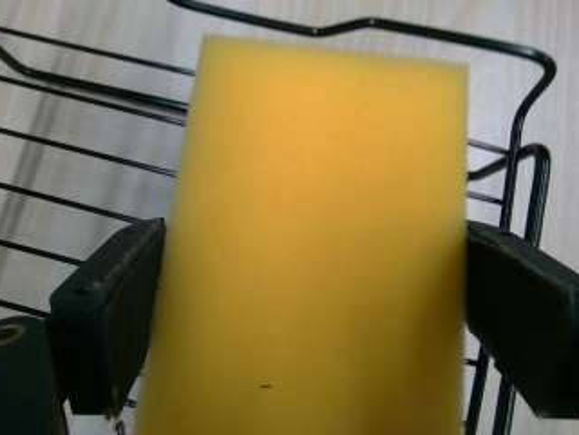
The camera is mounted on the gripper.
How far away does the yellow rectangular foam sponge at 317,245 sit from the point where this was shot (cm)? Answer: 9.5
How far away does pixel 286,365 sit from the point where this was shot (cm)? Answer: 9.0
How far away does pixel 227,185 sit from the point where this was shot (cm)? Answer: 9.6
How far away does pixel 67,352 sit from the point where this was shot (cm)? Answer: 6.3
